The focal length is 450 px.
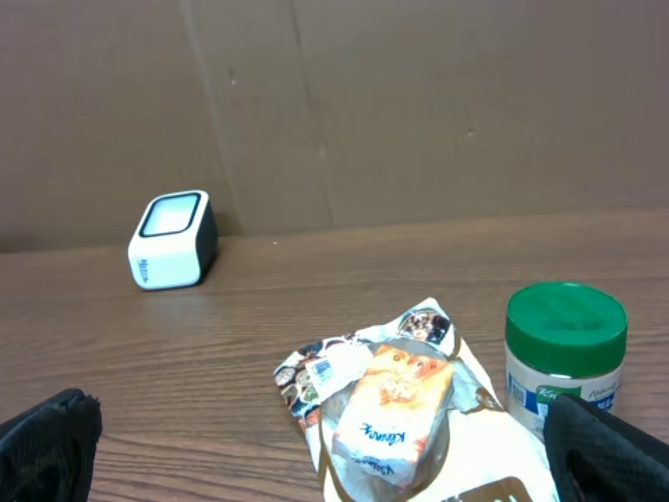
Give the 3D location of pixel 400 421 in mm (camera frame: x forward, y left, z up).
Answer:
(250, -37, -94)

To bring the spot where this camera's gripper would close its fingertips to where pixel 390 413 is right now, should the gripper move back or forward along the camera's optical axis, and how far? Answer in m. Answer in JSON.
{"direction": "forward", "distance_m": 0.161}

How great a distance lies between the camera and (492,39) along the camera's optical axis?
1.649ft

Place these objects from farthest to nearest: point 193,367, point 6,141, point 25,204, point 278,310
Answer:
point 25,204
point 6,141
point 278,310
point 193,367

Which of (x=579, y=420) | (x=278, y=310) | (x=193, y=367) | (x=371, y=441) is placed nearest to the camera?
(x=579, y=420)

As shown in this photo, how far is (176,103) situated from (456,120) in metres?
0.377

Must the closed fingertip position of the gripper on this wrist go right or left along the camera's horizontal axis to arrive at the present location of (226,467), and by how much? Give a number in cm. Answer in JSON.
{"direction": "left", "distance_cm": 7.4}

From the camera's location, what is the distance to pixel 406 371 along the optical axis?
279mm

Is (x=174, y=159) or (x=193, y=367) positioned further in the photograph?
(x=174, y=159)

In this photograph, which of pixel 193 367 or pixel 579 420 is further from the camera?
pixel 193 367

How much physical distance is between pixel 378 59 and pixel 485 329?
1.111 ft

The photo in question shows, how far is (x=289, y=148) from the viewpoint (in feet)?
2.013

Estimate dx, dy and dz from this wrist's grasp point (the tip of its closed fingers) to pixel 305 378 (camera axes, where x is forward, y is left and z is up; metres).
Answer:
(0.238, 0.020, -0.059)

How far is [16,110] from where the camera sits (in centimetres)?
68.8

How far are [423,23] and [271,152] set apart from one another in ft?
0.822

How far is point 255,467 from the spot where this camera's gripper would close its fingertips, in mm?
246

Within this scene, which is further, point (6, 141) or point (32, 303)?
point (6, 141)

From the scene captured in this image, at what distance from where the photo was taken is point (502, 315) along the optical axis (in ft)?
1.334

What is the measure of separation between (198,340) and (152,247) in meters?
0.157

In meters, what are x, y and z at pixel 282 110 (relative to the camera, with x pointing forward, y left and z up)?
(0.591, 0.068, 0.184)

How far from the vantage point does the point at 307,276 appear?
1.751 feet

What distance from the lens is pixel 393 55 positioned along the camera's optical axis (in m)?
0.531

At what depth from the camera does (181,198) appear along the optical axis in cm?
60.9

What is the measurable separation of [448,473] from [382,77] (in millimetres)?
447

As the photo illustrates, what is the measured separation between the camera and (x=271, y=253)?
0.612m

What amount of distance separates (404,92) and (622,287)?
0.317 meters

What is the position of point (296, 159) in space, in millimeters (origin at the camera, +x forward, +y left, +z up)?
(618, 52, 125)
